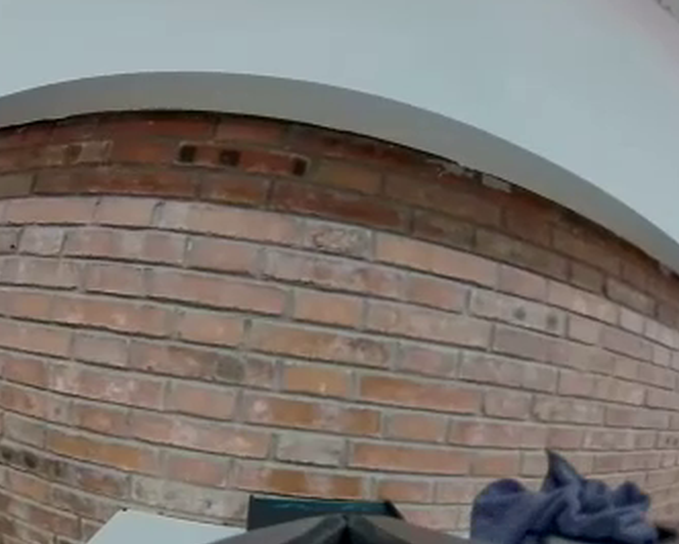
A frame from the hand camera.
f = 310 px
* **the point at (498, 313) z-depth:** 0.53 m
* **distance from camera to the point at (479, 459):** 0.47 m
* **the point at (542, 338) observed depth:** 0.54 m
